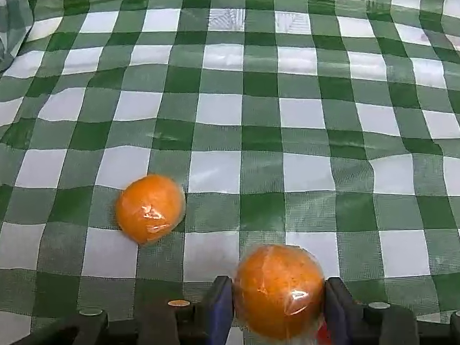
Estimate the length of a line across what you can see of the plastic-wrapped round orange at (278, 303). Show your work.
Physical size ≈ 3.4 cm
Edge pixels: (278, 245), (278, 340)
Apparent size = 340 − 245 = 95 px
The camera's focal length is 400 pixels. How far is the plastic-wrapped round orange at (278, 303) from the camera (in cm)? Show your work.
Depth = focal length × physical size ÷ apparent size = 400 × 3.4 ÷ 95 = 14.3 cm
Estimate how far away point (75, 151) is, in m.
0.244
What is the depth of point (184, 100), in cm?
28.4
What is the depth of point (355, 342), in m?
0.094
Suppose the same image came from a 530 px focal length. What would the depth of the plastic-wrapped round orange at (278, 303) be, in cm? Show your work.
Depth = focal length × physical size ÷ apparent size = 530 × 3.4 ÷ 95 = 19.0 cm
